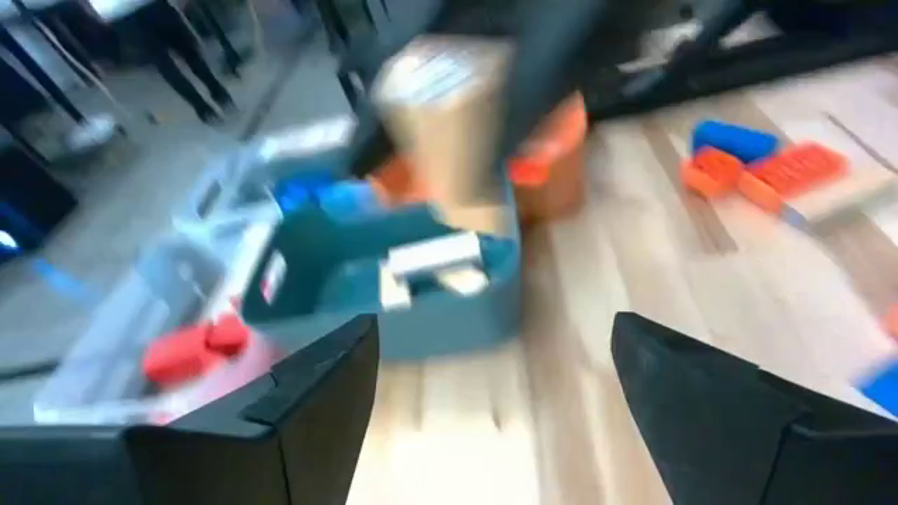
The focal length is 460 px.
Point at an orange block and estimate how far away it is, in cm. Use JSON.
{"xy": [712, 169], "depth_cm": 37.5}
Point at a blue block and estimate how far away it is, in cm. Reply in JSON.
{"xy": [747, 142], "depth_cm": 37.9}
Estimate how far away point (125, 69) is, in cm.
463.5
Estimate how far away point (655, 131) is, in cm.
46.5
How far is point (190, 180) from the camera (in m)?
2.840
